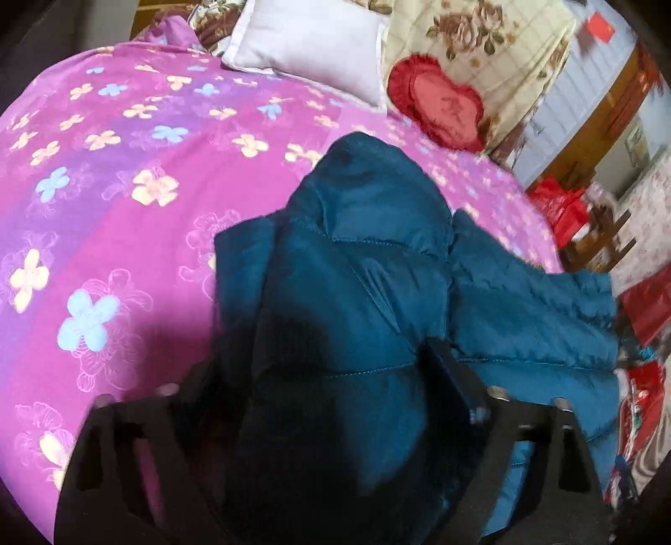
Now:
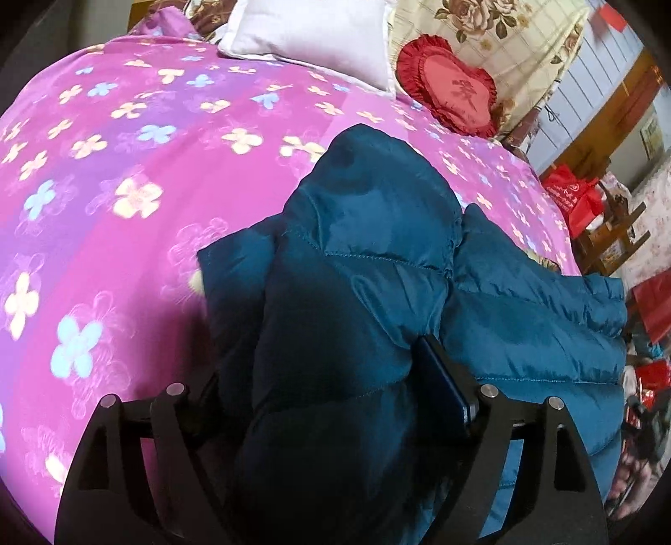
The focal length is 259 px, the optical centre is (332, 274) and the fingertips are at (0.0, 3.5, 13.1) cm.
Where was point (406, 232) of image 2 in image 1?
[406, 223]
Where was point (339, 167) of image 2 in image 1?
[340, 166]
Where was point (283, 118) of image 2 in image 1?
[286, 127]
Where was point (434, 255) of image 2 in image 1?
[433, 245]
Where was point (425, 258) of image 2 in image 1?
[426, 246]
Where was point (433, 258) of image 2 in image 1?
[433, 247]
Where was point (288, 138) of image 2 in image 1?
[292, 145]
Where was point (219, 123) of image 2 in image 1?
[227, 128]
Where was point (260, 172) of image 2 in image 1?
[267, 173]
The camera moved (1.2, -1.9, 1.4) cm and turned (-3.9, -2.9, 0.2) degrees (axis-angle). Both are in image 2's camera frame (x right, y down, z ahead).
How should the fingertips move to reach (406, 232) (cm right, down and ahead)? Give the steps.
Match in image 1: (406, 223)
Lens distortion: small
Corrected for the turn = (406, 223) rotated by (3.9, 2.9, -0.2) degrees = (422, 203)
Disparity in y = 203 − 232 = -29 px
Pixels from centre = 203 − 274 = -71 px
Depth = (focal length × move down − pixels from centre × move ahead) / disparity = (259 × (-1.9) − (-71) × 1.4) / (-29) = (-492.1 − (-99.4)) / (-29) = -392.7 / (-29) = 13.5 cm
Right of the camera ≈ 4.1 cm
Down from the camera ≈ -2.3 cm
Offset = (right, down, depth) − fingertips = (4.1, -2.3, 13.5) − (0.0, 3.5, 13.1) = (4.1, -5.8, 0.4) cm
Between the fingers? no
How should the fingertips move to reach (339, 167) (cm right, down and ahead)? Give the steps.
Match in image 1: (340, 166)
Lens distortion: too large to triangulate
Depth by eye ≈ 13.7 cm
Right of the camera ≈ 0.4 cm
Down from the camera ≈ -6.0 cm
Offset = (right, down, depth) − fingertips = (0.4, -6.0, 13.7) − (0.0, 3.5, 13.1) = (0.4, -9.5, 0.6) cm
Between the fingers? no
